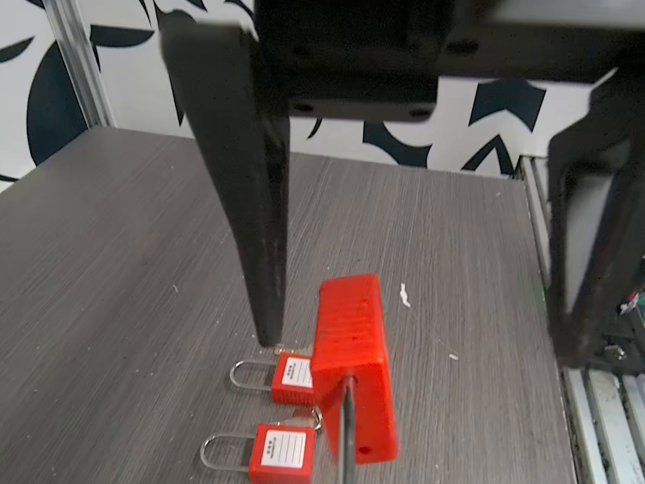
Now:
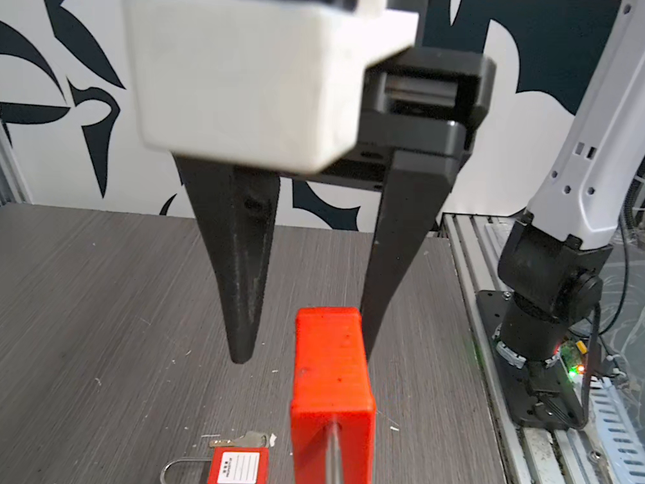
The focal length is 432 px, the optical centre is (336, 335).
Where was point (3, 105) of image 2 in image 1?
[94, 28]
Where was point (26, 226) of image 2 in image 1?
[111, 148]
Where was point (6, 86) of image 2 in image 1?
[98, 8]
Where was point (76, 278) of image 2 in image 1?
[156, 196]
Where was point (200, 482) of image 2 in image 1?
[265, 382]
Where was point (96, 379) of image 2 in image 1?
[173, 286]
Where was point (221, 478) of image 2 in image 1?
[285, 380]
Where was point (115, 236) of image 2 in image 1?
[191, 160]
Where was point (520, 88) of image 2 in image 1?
hidden
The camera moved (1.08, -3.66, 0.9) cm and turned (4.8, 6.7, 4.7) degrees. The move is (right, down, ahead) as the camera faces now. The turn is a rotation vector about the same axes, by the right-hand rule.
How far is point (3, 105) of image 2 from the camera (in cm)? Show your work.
Match in image 1: (94, 28)
Lens distortion: small, but non-square pixels can throw off triangulation
Depth by eye ≈ 66.2 cm
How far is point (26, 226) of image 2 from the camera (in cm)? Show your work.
Match in image 1: (111, 148)
Lens distortion: small, but non-square pixels can throw off triangulation
Depth by eye ≈ 64.5 cm
